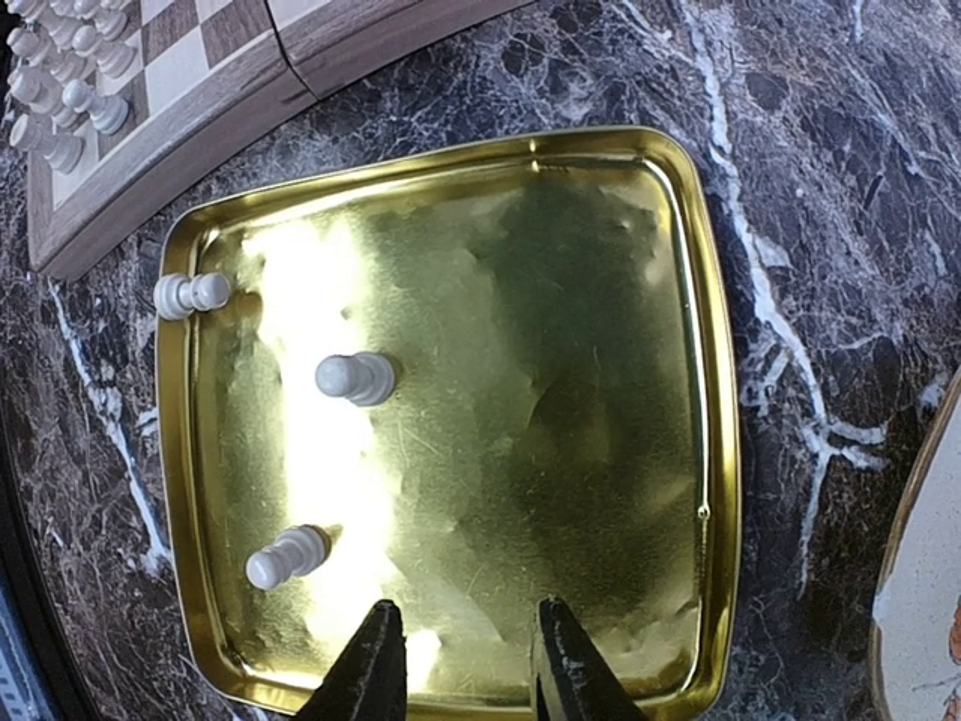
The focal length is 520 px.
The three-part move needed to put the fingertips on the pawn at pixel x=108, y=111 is 13.9 centimetres left, 11.0 centimetres up and 11.3 centimetres forward.
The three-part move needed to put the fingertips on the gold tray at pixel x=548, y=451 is 2.2 centimetres right, 0.5 centimetres up and 5.3 centimetres forward.
